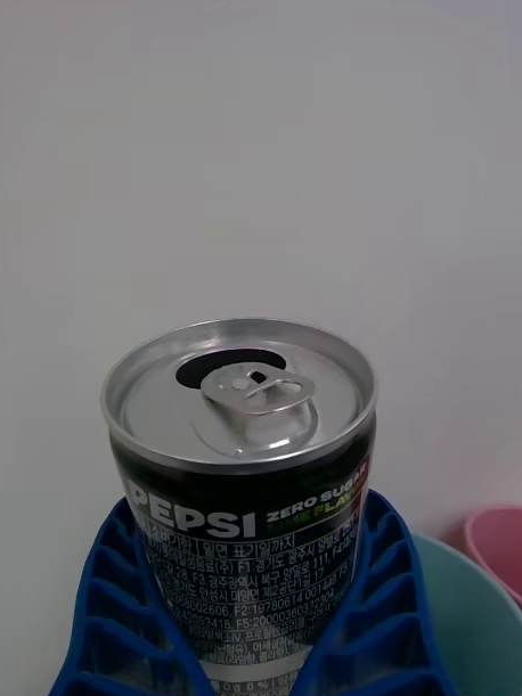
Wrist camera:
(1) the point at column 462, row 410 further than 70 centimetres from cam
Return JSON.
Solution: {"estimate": false}
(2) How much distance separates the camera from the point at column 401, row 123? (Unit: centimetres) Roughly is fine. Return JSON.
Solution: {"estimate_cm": 31}
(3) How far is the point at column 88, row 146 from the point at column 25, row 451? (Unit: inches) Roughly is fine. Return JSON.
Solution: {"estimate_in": 7}
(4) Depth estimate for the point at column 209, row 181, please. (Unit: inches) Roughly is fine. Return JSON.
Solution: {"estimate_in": 11}
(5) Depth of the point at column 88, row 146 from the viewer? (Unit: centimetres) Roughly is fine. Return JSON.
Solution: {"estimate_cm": 25}
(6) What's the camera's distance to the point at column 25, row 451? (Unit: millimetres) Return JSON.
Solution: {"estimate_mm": 272}
